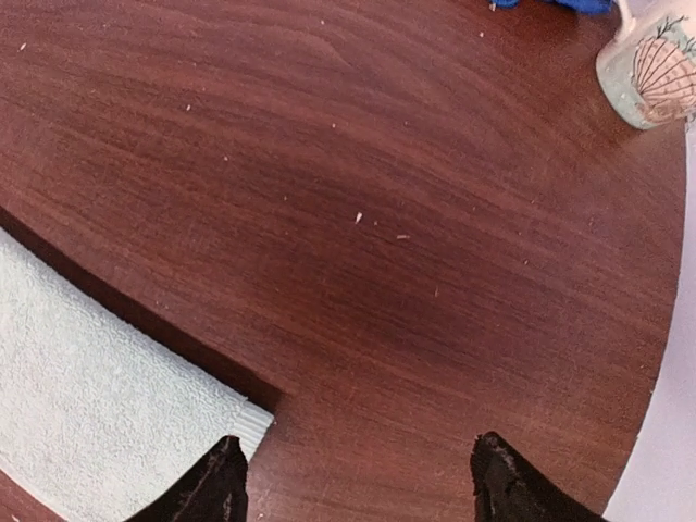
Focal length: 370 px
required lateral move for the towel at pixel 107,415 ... Left.
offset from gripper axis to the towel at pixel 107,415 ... 12.6 centimetres left, then 4.4 centimetres down.
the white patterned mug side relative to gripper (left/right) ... Right.
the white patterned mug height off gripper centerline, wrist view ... 13.7 centimetres up.
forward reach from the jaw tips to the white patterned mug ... 14.0 centimetres.
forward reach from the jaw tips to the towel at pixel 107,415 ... 3.9 centimetres.
